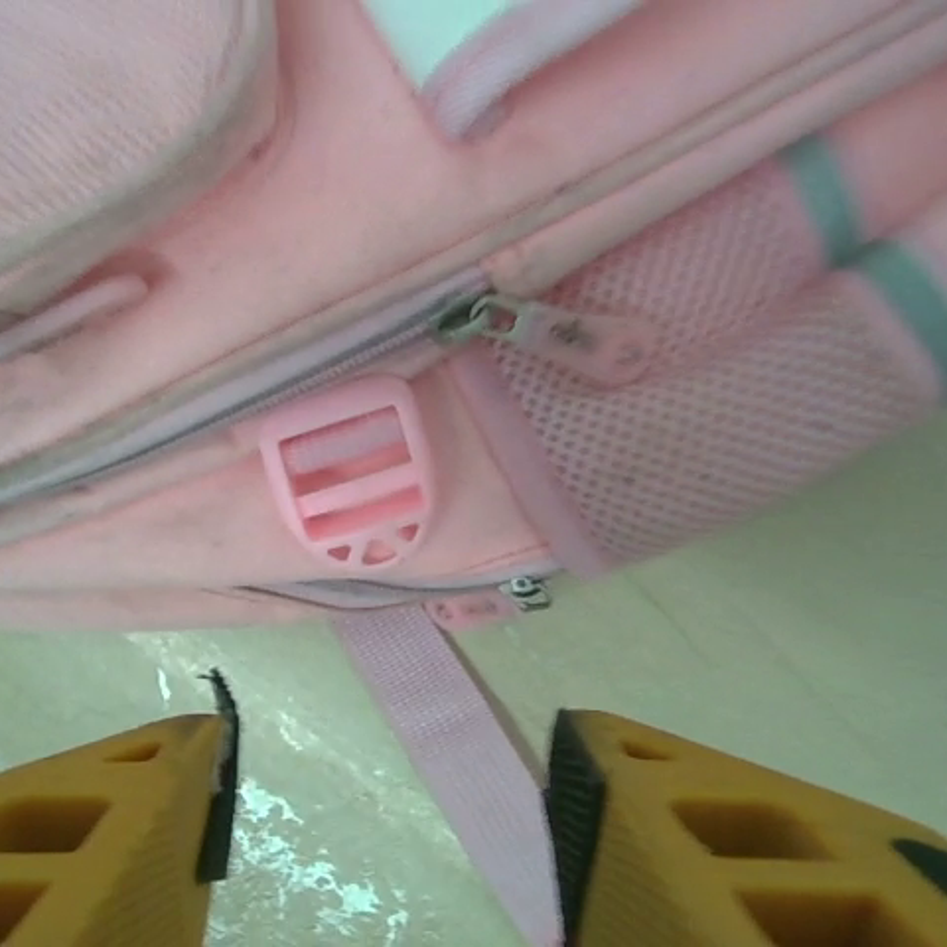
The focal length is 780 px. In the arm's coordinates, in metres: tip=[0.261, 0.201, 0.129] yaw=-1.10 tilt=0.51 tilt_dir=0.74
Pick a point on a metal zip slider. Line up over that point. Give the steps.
Metal zip slider: at (608, 350)
Going straight down, the gripper lands at: (455, 611)
Offset right in the picture ~ 0.033 m
Offset up in the picture ~ 0.058 m
Picture right, in the arm's axes = (cos(yaw), sin(yaw)) = (cos(-1.10), sin(-1.10)) = (0.454, -0.891)
Picture up, in the arm's axes = (-sin(yaw), cos(yaw)) = (0.891, 0.454)
Move = offset right * picture right + offset up * picture up = 0.033 * (0.454, -0.891) + 0.058 * (0.891, 0.454) = (0.067, -0.003) m
Target = tip + move = (0.261, 0.201) + (0.067, -0.003) = (0.328, 0.198) m
Distance to move = sqrt(0.067**2 + (-0.003)**2) = 0.067 m
Lined up before moving (within 0.02 m)? 0.067 >= 0.02, so no
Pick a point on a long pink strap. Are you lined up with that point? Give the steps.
Long pink strap: at (462, 754)
Going straight down, the gripper lands at: (455, 611)
Offset right in the picture ~ 0.001 m
Offset up in the picture ~ -0.041 m
Picture right, in the arm's axes = (cos(yaw), sin(yaw)) = (cos(-1.10), sin(-1.10)) = (0.454, -0.891)
Picture up, in the arm's axes = (-sin(yaw), cos(yaw)) = (0.891, 0.454)
Move = offset right * picture right + offset up * picture up = 0.001 * (0.454, -0.891) + (-0.041) * (0.891, 0.454) = (-0.036, -0.020) m
Target = tip + move = (0.261, 0.201) + (-0.036, -0.020) = (0.225, 0.181) m
Distance to move = sqrt((-0.036)**2 + (-0.020)**2) = 0.041 m
Lined up (within 0.02 m)? 0.041 >= 0.02, so no
